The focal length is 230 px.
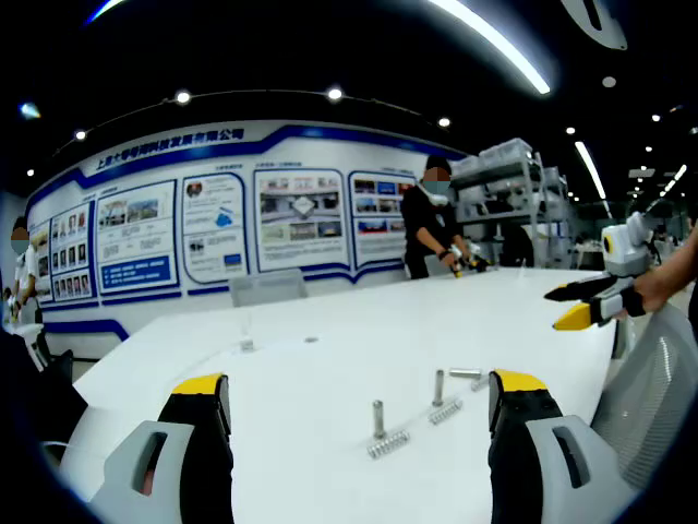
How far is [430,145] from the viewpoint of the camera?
2911 mm

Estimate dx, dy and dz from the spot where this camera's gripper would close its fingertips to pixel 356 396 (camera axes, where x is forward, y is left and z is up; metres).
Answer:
(0.210, 0.003, -0.146)

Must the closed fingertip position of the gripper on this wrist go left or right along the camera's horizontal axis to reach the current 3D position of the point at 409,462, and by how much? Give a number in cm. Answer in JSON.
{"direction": "right", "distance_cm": 5.4}

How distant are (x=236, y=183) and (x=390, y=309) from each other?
1.968 meters

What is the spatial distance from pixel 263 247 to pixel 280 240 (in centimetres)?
18.4

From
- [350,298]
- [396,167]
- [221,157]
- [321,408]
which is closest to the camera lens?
[321,408]

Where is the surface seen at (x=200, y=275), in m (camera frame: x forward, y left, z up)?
(1.843, 1.484, -0.079)

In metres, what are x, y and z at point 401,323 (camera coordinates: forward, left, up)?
(0.650, -0.133, -0.164)

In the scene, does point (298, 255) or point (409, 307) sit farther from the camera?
point (298, 255)

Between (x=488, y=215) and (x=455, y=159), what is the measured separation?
61.66 inches

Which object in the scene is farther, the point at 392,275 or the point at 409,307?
the point at 392,275

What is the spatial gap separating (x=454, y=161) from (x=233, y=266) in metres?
3.358

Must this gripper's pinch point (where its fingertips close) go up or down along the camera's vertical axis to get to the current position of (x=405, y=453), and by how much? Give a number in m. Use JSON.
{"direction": "down", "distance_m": 0.152}

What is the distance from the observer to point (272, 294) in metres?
1.153

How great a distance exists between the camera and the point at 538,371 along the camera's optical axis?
27.6cm

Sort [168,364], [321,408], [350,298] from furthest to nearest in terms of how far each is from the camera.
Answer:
[350,298] → [168,364] → [321,408]

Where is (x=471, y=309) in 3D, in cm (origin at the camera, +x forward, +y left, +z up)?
(69.0, -38.3, -14.0)

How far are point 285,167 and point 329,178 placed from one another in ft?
1.617

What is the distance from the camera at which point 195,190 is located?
176.5 cm

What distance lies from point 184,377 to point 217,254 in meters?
1.857

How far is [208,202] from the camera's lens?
1.837 metres

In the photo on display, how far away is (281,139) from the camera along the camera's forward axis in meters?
2.098

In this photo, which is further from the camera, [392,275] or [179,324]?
[392,275]

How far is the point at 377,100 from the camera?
7.496ft

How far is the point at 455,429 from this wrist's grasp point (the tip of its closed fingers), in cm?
21.4

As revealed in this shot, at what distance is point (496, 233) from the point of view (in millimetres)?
3239

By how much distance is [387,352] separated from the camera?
0.480m
